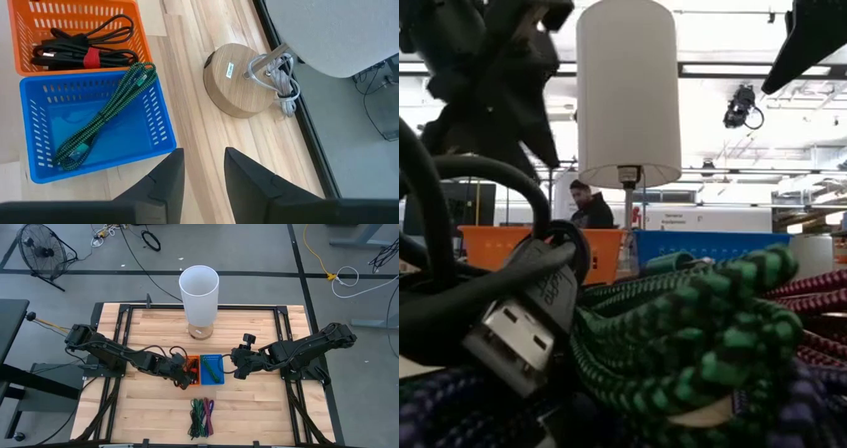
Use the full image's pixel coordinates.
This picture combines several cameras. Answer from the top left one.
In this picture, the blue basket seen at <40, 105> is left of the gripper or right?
Going by the photo, left.
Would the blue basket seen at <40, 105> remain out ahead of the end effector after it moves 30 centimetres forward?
No.
